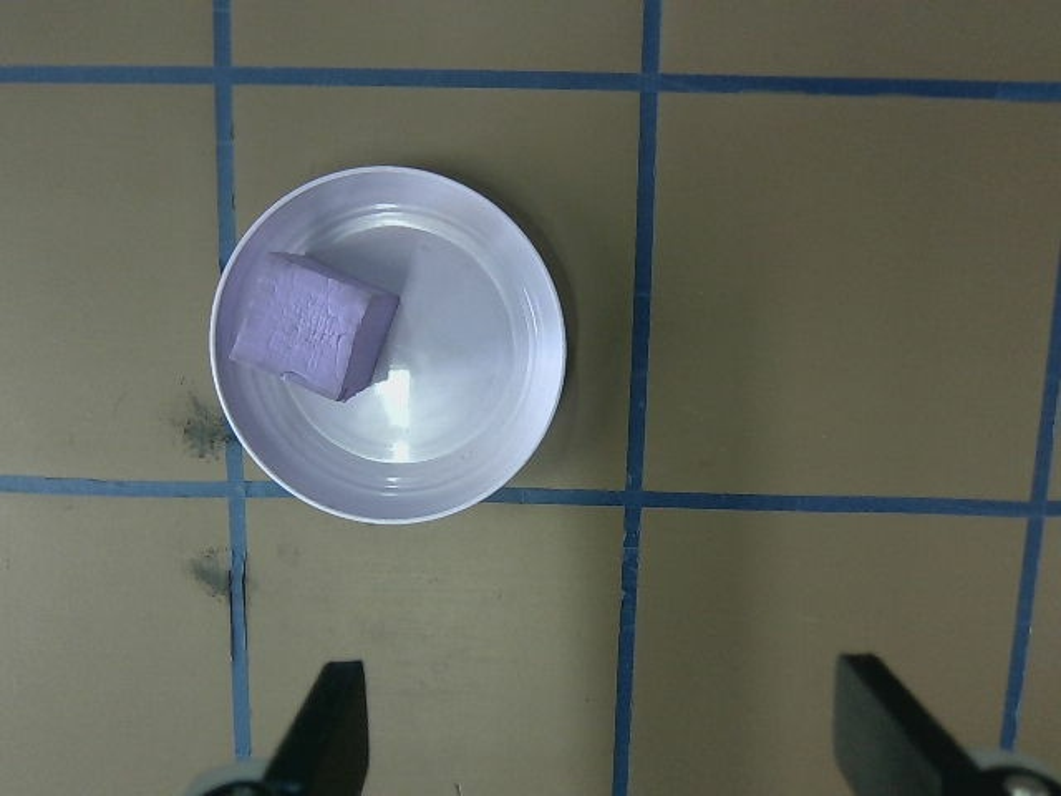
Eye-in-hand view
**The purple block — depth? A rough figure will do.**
about 39 cm

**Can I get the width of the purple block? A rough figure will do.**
about 7 cm

